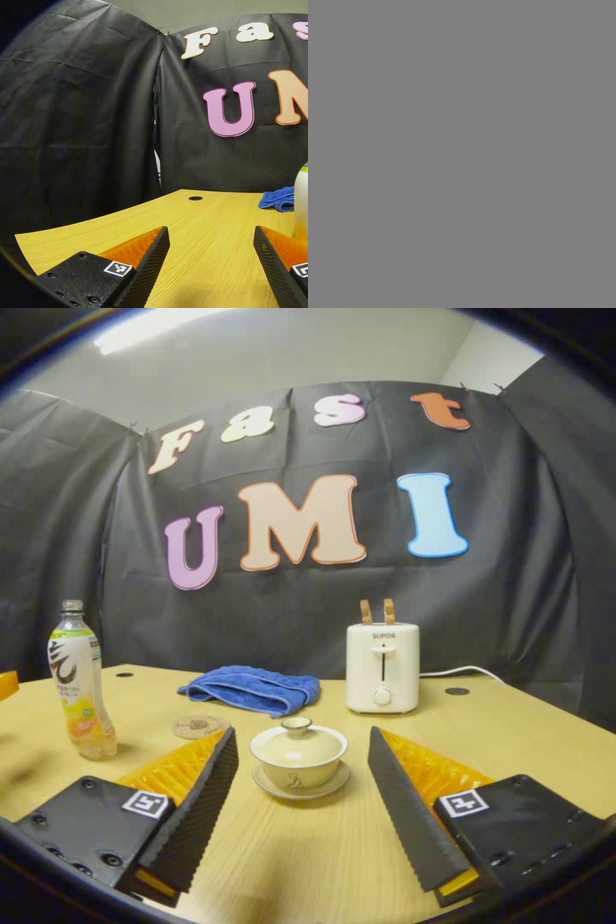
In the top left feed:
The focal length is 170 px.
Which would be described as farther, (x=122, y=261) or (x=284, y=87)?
(x=284, y=87)

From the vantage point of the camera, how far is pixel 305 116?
0.540 metres

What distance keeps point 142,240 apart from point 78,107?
41.31 inches

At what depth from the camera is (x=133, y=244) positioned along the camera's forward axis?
4.45 inches

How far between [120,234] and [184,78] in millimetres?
1085

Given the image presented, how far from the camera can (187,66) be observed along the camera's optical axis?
1.075 metres

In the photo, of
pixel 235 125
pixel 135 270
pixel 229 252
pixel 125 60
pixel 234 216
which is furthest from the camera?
pixel 125 60

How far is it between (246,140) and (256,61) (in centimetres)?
57.9

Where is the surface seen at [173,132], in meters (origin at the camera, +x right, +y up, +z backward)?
(0.126, 0.163, -1.087)

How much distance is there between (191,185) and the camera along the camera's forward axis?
3.263ft

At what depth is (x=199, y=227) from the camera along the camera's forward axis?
0.455m

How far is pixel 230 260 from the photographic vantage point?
0.258 m

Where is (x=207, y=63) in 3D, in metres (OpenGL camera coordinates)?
(0.311, 0.712, -0.960)

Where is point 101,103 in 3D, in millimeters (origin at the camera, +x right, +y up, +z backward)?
(-373, 364, -1050)

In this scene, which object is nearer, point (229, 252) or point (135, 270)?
point (135, 270)

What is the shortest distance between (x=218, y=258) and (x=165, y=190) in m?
0.868

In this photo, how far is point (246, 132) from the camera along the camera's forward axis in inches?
30.49

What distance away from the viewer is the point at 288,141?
0.615m

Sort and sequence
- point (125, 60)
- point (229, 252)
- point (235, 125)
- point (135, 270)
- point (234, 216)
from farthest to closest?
1. point (125, 60)
2. point (235, 125)
3. point (234, 216)
4. point (229, 252)
5. point (135, 270)

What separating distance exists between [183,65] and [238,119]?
0.674 metres

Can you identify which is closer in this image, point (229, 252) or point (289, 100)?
point (229, 252)

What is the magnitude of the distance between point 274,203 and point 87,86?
4.159 feet

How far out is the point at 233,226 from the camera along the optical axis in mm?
421
